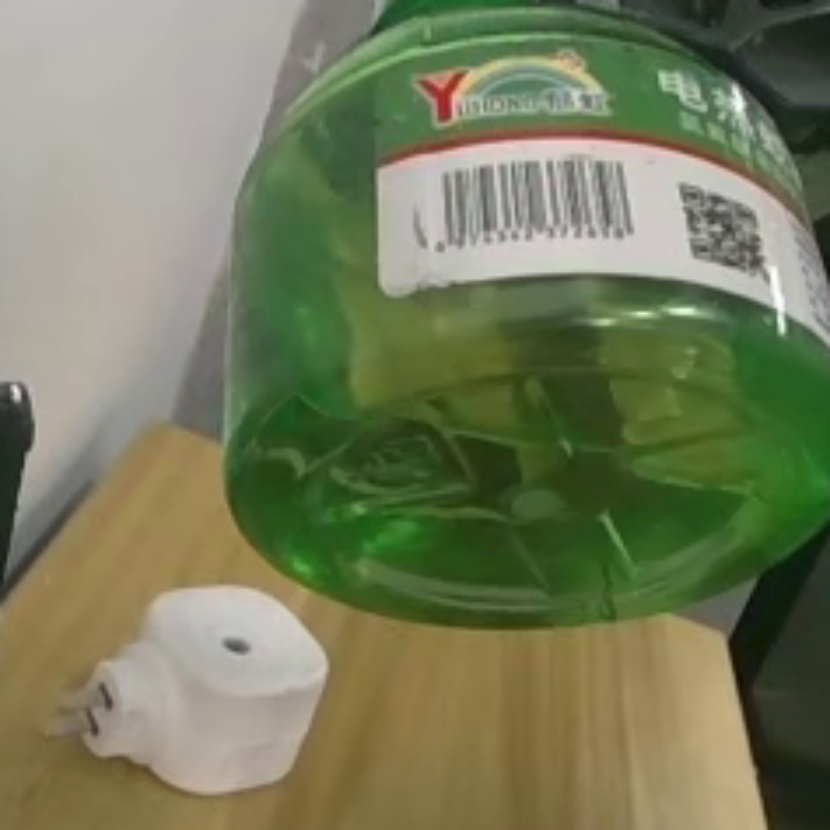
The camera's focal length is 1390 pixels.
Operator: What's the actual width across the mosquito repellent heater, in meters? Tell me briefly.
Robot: Just about 0.065 m.
